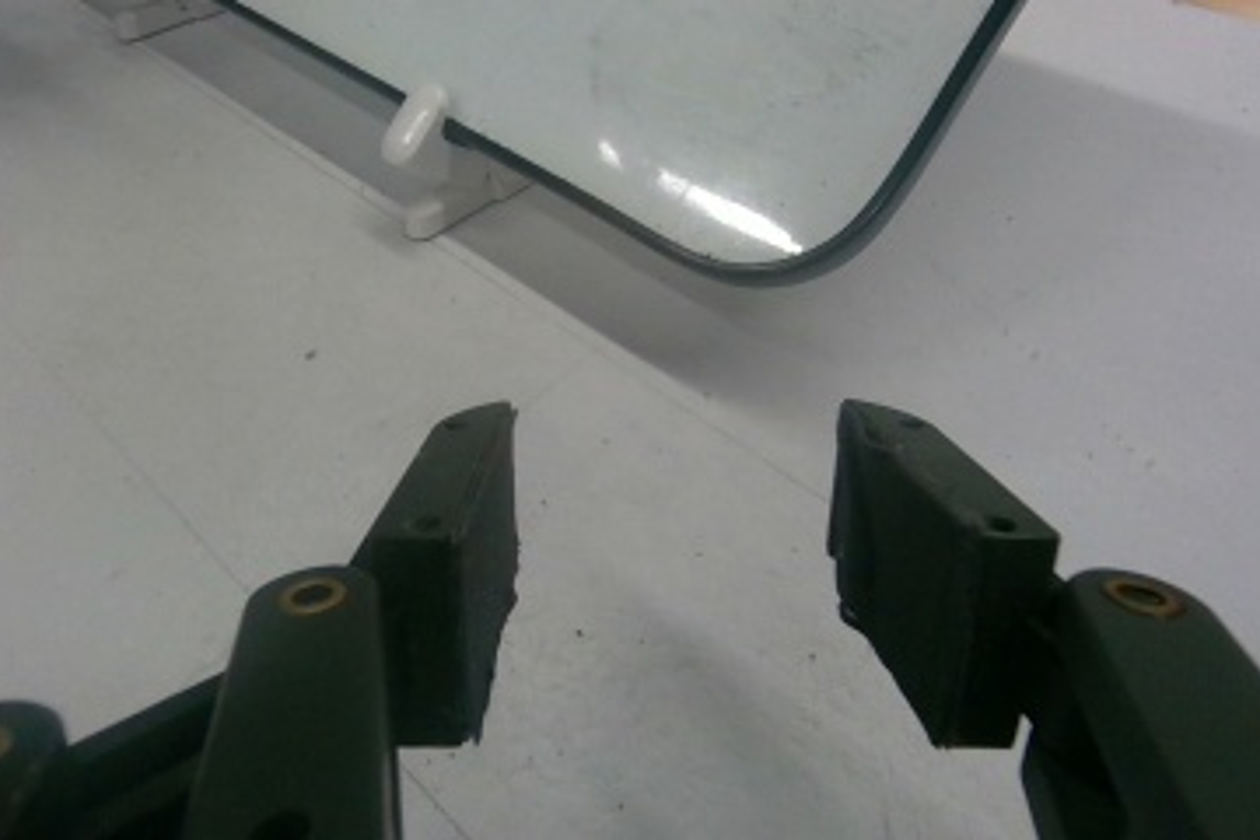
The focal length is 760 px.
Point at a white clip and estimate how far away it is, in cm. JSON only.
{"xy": [477, 183], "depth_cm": 21.1}
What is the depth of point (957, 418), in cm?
17.5
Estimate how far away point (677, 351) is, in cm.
18.7
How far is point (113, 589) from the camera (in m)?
0.148
